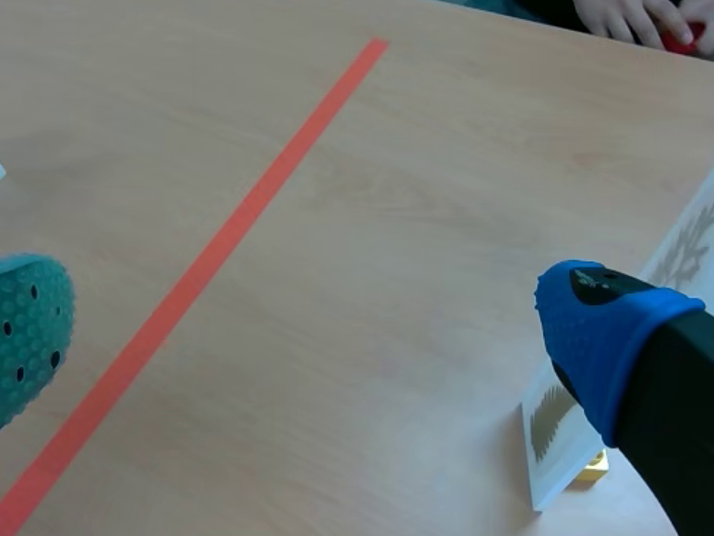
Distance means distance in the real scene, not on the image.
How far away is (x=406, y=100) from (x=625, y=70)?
0.219 m

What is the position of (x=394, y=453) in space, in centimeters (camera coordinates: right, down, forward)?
(2.2, 10.9, 33.5)

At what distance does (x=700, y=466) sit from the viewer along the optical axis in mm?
74

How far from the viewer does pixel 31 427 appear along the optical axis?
0.344 metres

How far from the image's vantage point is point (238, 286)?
0.403 metres

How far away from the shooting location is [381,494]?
32.1 cm

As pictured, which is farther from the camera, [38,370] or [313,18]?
[313,18]

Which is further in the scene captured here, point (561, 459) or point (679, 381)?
point (561, 459)

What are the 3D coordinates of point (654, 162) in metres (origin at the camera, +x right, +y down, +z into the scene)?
(0.250, -0.088, 0.474)

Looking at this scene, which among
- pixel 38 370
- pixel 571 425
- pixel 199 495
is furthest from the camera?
pixel 199 495

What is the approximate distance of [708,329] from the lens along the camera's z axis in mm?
78

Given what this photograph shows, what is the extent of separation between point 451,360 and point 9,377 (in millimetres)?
301

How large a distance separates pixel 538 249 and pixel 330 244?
0.153 meters

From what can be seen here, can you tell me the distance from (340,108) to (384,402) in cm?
27.9

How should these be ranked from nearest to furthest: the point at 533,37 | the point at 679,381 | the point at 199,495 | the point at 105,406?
the point at 679,381, the point at 199,495, the point at 105,406, the point at 533,37

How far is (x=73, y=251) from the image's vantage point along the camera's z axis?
421 millimetres

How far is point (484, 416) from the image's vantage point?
34.8cm

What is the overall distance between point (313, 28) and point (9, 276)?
0.553 m

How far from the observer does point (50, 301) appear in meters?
0.106

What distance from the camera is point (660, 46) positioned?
0.621m

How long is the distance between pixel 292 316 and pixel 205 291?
6.6 centimetres

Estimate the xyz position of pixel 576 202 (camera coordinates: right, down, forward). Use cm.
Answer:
(17.2, -5.2, 44.8)
